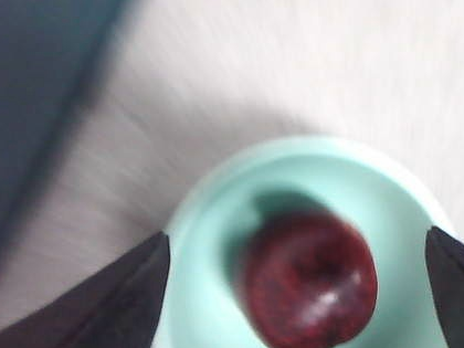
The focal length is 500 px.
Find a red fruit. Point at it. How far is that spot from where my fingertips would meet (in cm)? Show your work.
Where the fingertips would meet: at (304, 243), depth: about 12.3 cm
Red fruit: at (307, 280), depth: about 19.3 cm
Ahead = object depth - fingertip depth = 19.3 - 12.3 = 7.0 cm
Right of the fingertips: about 0.2 cm
Down from the fingertips: about 3.1 cm
Straight-line distance = sqrt(ahead^2 + right^2 + down^2) = sqrt(7.0^2 + 0.2^2 + 3.1^2) = 7.7 cm
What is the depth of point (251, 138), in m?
0.255
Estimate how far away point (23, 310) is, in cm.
23.4
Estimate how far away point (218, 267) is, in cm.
24.1
